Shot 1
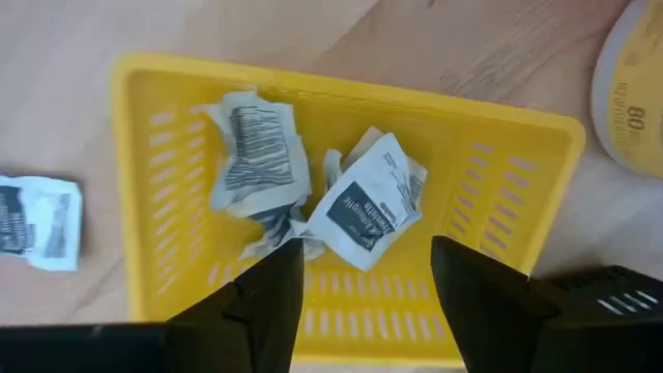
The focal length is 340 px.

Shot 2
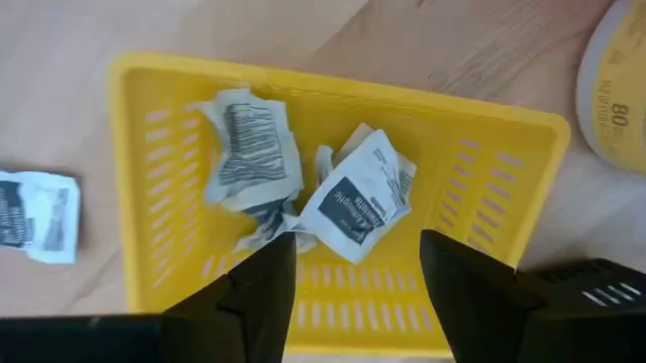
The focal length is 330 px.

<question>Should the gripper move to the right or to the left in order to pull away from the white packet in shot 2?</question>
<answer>right</answer>
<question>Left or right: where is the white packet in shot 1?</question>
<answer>left</answer>
